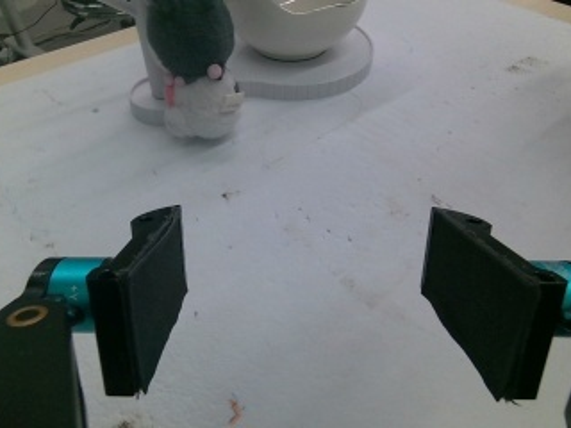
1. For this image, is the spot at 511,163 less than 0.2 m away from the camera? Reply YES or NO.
NO
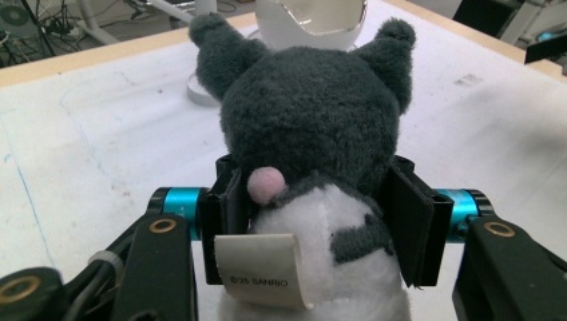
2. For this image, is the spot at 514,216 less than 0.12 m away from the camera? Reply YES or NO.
NO
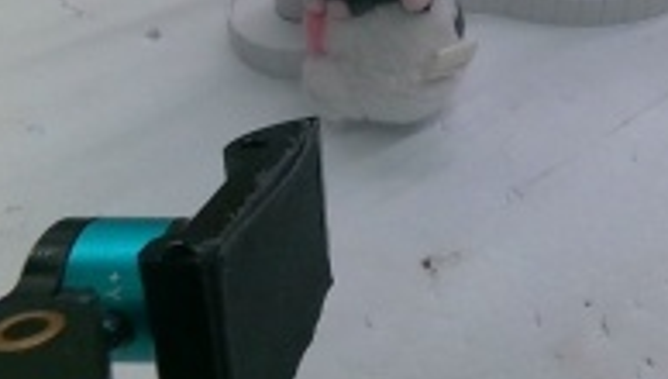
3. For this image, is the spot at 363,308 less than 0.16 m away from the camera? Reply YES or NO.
NO
